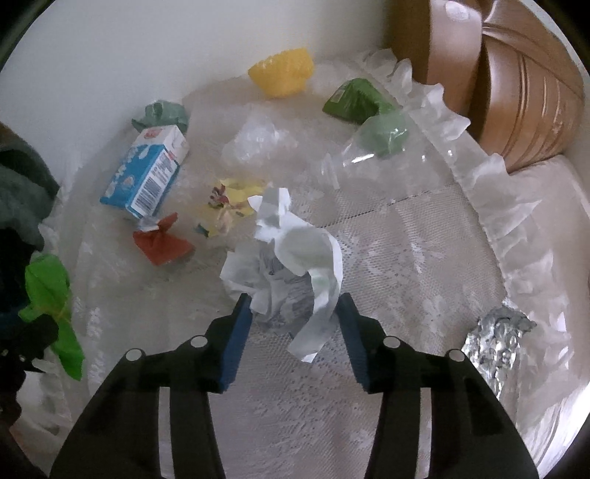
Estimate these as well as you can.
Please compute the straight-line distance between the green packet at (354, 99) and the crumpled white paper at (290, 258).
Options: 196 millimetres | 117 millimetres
196 millimetres
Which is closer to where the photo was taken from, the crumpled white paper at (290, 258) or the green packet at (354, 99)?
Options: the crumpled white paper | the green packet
the crumpled white paper
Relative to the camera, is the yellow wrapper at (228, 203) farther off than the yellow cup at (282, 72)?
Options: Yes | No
No
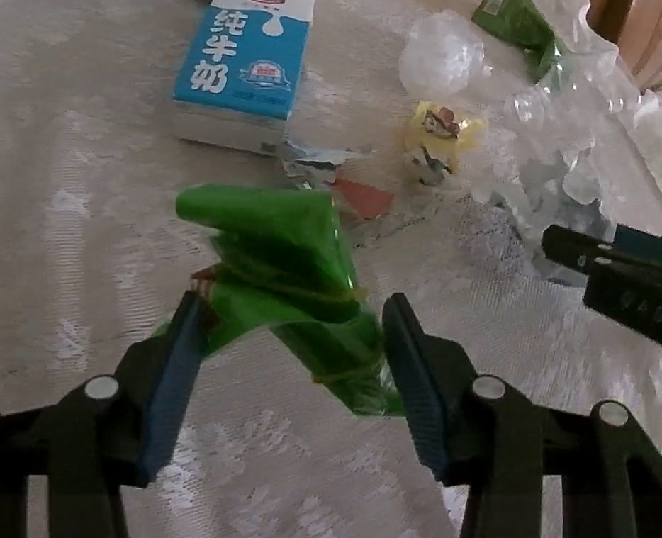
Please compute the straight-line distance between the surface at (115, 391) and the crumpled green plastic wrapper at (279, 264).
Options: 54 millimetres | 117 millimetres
54 millimetres
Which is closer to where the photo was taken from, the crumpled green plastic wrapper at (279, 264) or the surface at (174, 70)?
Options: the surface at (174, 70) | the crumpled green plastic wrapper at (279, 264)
the crumpled green plastic wrapper at (279, 264)
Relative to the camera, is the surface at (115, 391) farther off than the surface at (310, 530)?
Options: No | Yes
No
